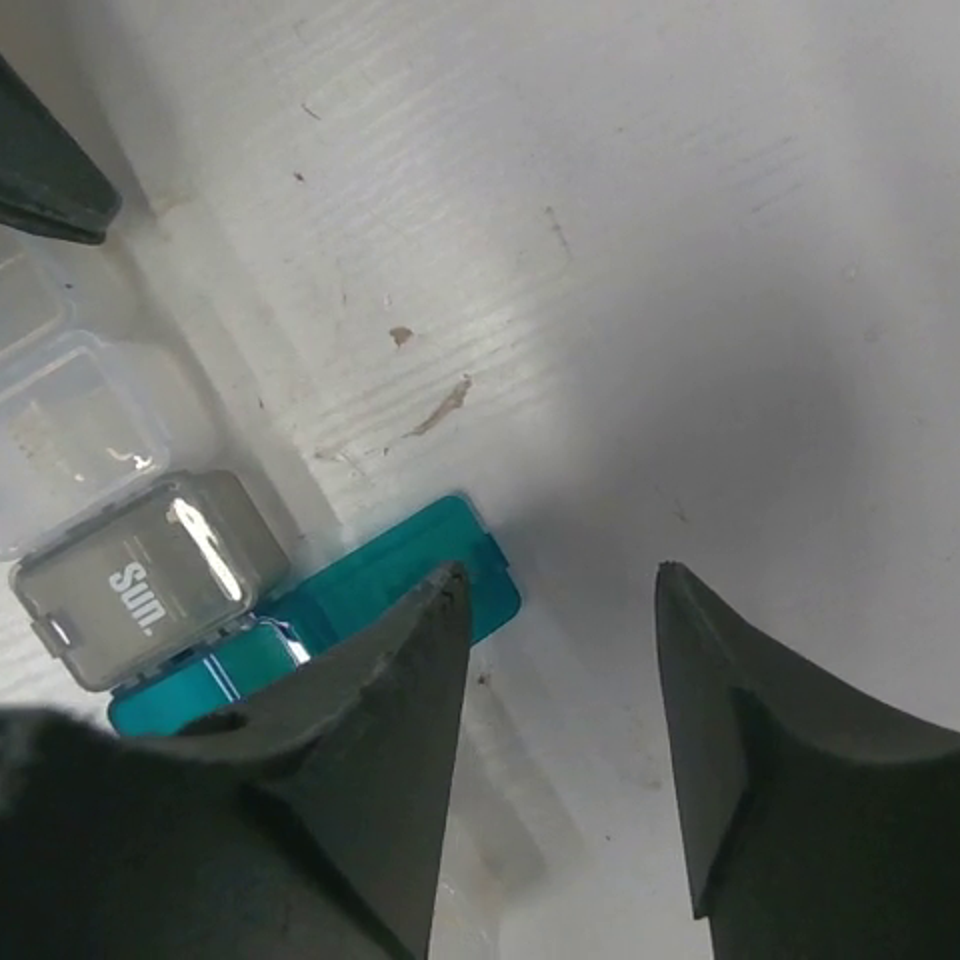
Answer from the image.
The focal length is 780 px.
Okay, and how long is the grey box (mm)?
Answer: Roughly 44 millimeters.
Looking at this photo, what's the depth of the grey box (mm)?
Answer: Roughly 139 millimeters.
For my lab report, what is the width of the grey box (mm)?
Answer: Roughly 28 millimeters.
